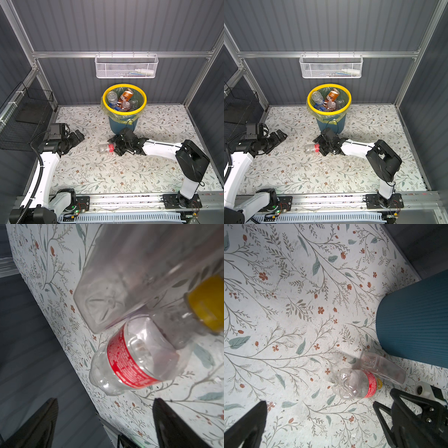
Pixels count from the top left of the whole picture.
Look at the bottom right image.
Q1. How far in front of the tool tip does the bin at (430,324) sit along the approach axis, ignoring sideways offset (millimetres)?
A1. 171 millimetres

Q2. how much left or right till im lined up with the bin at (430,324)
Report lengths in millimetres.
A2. 207 millimetres right

